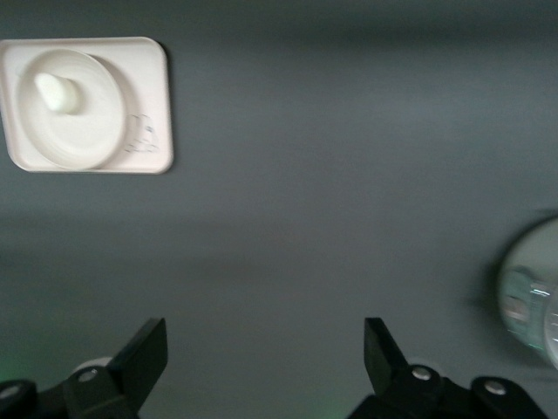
What's the distance from my viewpoint to the tray? No need to be exact. Use a full sentence. The distance from the camera to the tray is 564 mm.
How far is the spot at (x=398, y=119) located from the spot at (x=123, y=14)? No need to be exact. Use a full sentence. The direct distance between the spot at (x=398, y=119) and the spot at (x=123, y=14) works out to 479 mm.
